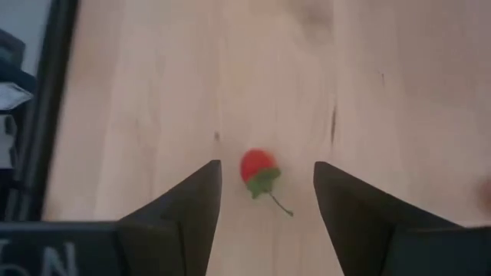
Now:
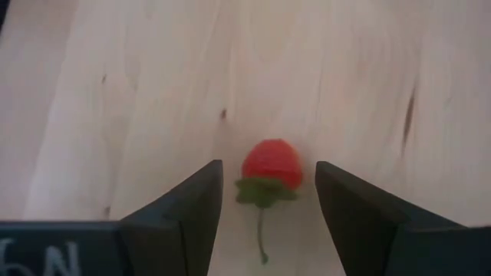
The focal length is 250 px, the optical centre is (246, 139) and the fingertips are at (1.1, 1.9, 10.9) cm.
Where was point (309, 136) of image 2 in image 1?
[273, 144]
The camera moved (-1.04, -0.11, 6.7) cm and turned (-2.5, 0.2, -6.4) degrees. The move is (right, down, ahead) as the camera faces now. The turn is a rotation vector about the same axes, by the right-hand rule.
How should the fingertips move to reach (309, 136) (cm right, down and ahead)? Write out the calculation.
Same point in image 1: (273, 144)
Lens distortion: small
Corrected for the turn = (273, 144) rotated by (2.5, -0.2, 6.4) degrees = (272, 136)
Disparity in x = 272 − 309 = -37 px
Pixels from centre = 272 − 246 = 26 px
Depth = (focal length × move right − pixels from centre × move ahead) / disparity = (250 × (-1.04) − 26 × 6.7) / (-37) = (-260 − 174.2) / (-37) = -434.2 / (-37) = 11.7 cm
Right of the camera = (x − centre x) × depth / focal length = (309 − 246) × 11.7 / 250 = 2.9 cm
Down from the camera = (y − centre y) × depth / focal length = (136 − 139) × 11.7 / 250 = -0.1 cm
Offset = (right, down, depth) − fingertips = (2.9, -0.1, 11.7) − (1.1, 1.9, 10.9) = (1.8, -2.0, 0.8) cm
If I closed now, would that point be between the fingertips? maybe
